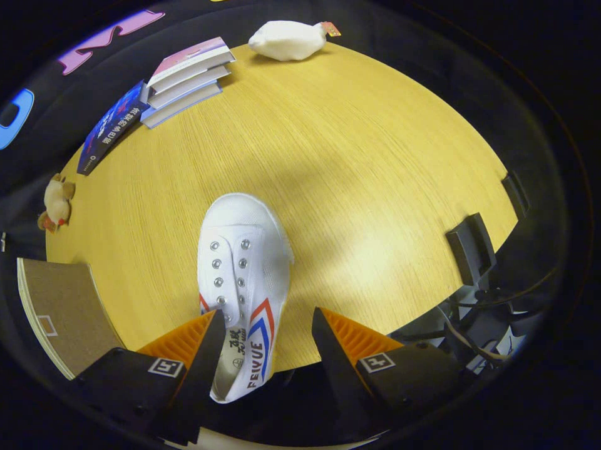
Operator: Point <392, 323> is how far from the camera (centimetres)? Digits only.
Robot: 17.8
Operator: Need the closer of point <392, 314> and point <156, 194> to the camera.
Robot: point <392, 314>
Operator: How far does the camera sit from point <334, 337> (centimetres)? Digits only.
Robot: 9.6
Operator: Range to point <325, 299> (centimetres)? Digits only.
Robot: 19.1
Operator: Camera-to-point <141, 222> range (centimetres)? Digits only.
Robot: 23.0
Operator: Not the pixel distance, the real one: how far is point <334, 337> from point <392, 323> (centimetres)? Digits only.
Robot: 12.5
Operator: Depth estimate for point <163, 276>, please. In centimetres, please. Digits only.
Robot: 21.4
